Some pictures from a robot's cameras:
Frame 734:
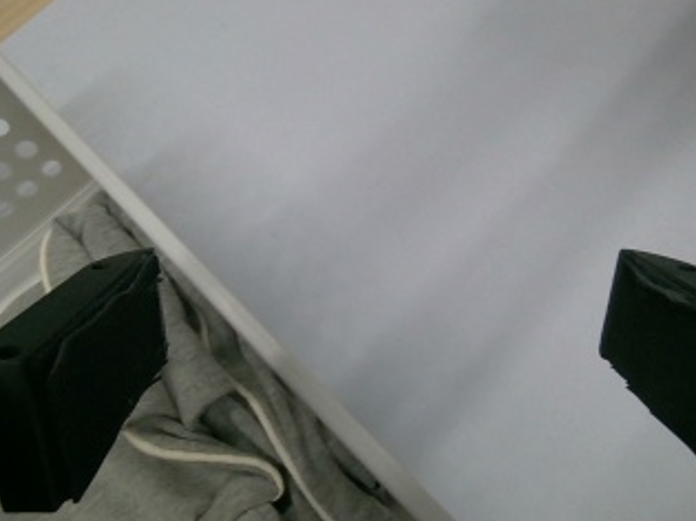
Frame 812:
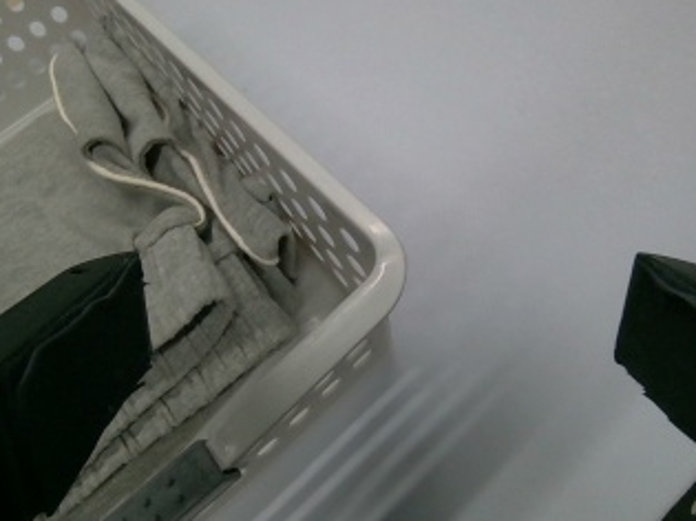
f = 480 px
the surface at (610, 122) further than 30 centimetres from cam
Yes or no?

no

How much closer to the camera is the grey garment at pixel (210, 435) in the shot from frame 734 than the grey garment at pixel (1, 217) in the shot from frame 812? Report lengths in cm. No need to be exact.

8 centimetres

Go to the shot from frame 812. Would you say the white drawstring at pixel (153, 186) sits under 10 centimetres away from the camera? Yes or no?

no

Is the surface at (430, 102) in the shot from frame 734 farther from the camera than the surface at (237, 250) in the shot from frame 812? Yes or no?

yes

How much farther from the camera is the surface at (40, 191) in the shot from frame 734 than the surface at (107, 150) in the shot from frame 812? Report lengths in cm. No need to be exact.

4 centimetres

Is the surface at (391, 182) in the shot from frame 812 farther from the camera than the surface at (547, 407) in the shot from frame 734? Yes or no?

yes

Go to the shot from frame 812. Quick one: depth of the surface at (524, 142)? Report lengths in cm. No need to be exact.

22 centimetres

